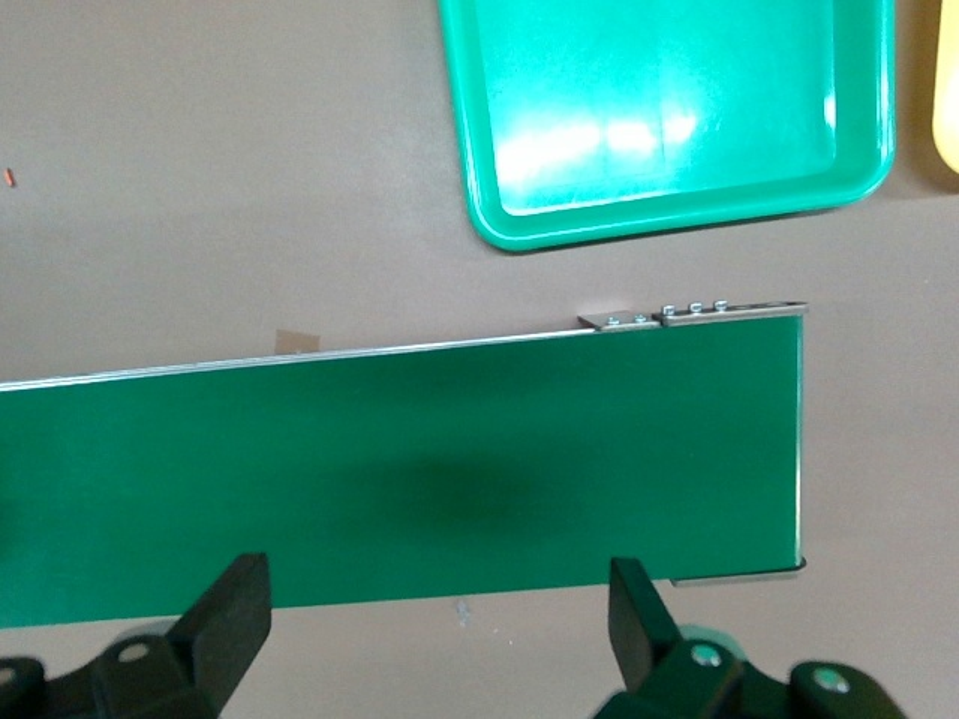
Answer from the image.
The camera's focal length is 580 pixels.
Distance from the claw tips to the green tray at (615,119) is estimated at 30.0 centimetres.
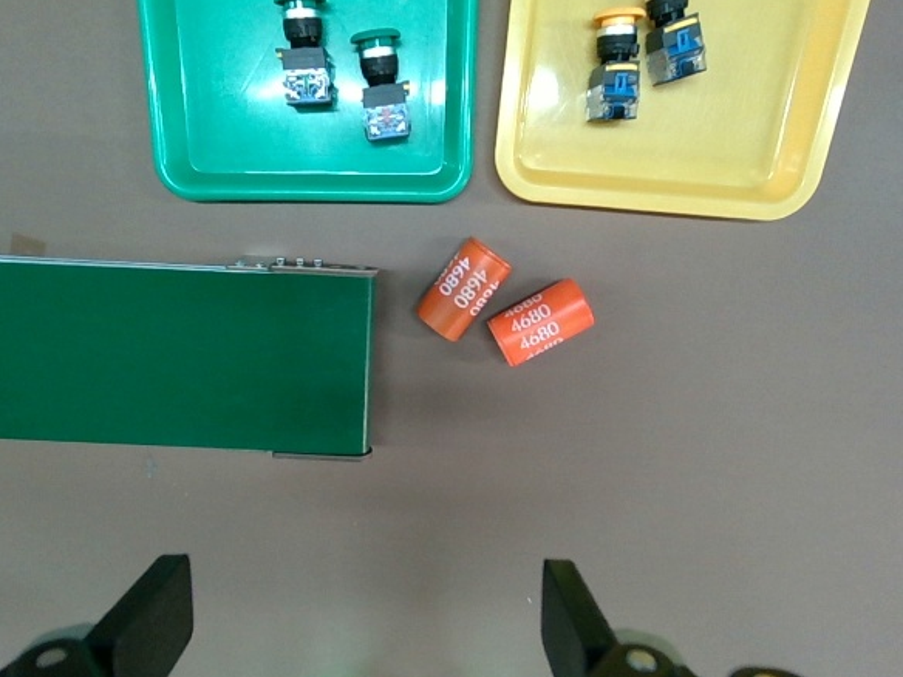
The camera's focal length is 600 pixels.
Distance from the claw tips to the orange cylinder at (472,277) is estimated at 34.8 centimetres.
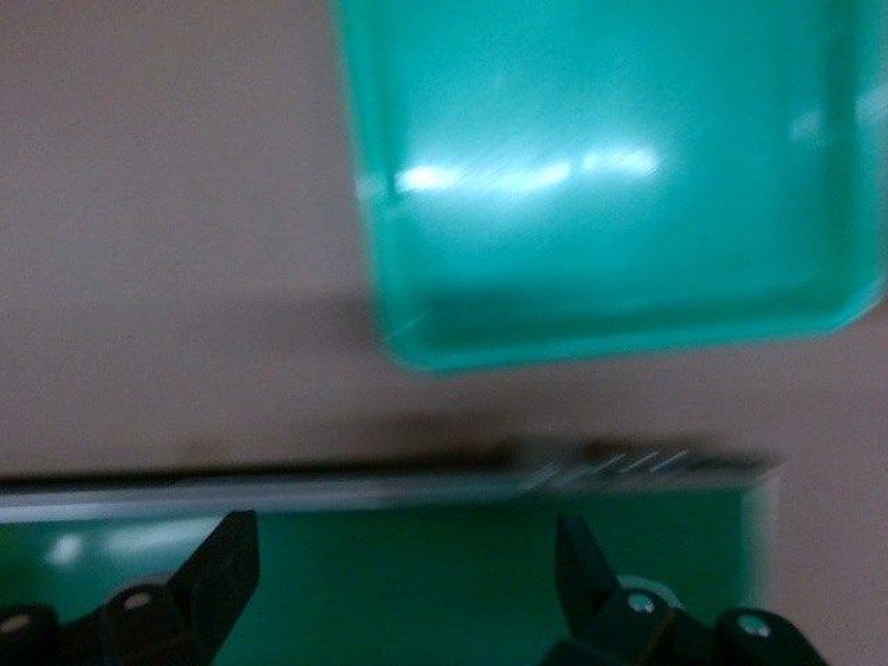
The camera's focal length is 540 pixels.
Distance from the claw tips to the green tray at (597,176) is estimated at 20.8 centimetres.
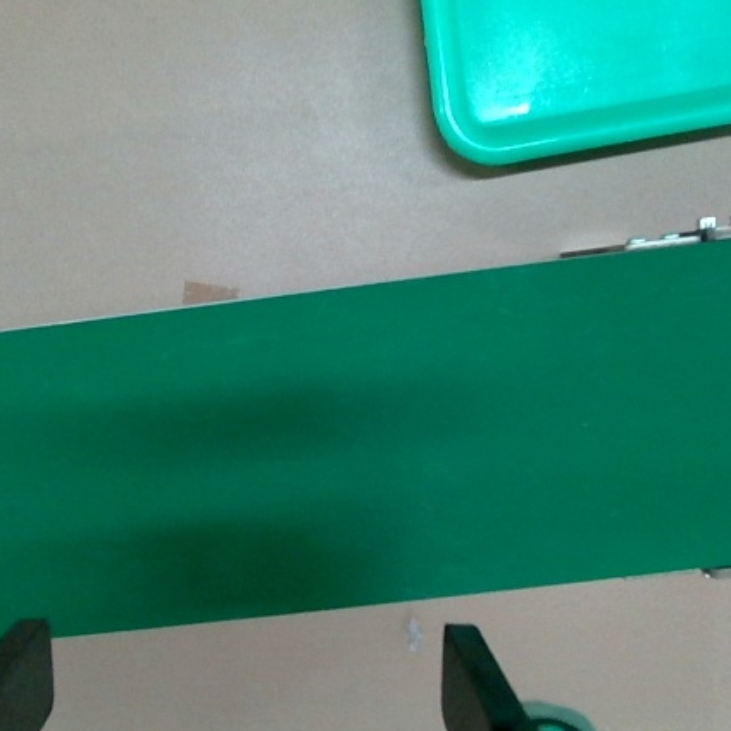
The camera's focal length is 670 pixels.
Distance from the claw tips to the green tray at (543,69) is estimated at 31.3 centimetres.
